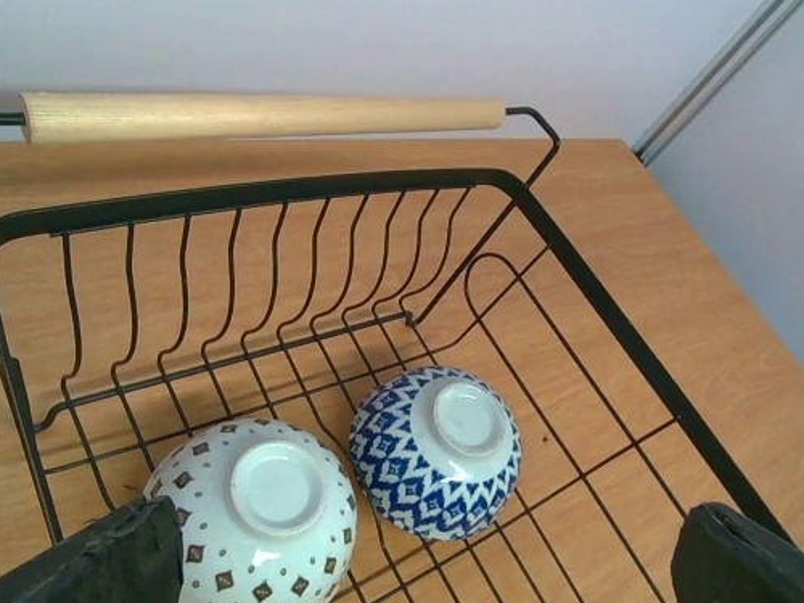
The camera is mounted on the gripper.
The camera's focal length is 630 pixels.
Input: how far left-right is the speckled bowl at column 264, row 502 relative to the hand
Roughly is fine.
Output: Left: 79 millimetres.
Input: Given the gripper's current pointing direction, how far ahead of the fingertips is the speckled bowl at column 264, row 502? Roughly is fine.
Output: 158 millimetres.
Input: Could you work out how far sideways the hand needs to shift to line up with the blue-and-white bowl at column 433, row 438? Roughly is fine.
Output: Right: 2 millimetres.
Input: How far forward of the tool tip is the blue-and-white bowl at column 433, row 438, along the tool axis? Roughly is fine.
Output: 230 millimetres.
